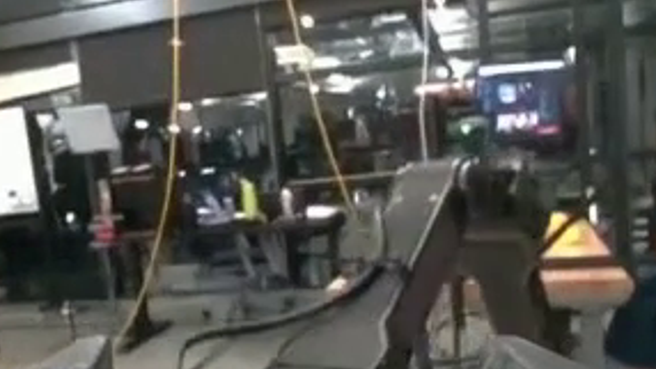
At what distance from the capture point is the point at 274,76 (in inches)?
194.97

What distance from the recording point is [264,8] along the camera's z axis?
4959 mm

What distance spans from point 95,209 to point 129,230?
10.77 inches

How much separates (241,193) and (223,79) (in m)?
0.898

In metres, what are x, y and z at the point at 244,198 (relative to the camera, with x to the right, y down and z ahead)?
(-0.526, 0.088, 4.559)

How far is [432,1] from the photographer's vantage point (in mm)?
4837

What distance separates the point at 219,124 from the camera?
4.963 meters

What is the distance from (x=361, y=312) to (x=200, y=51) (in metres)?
4.827

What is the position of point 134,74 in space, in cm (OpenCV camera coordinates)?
(-134.2, -75.7, 506.1)

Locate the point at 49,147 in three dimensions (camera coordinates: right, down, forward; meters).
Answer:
(-1.725, -0.231, 4.441)

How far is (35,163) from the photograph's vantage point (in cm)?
440.0

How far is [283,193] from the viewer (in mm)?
4658

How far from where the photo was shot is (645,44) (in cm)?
496.1

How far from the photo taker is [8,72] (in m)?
5.172

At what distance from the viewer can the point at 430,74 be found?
4.839 m

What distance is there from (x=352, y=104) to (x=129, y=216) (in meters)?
1.598

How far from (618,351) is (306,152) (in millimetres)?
2691
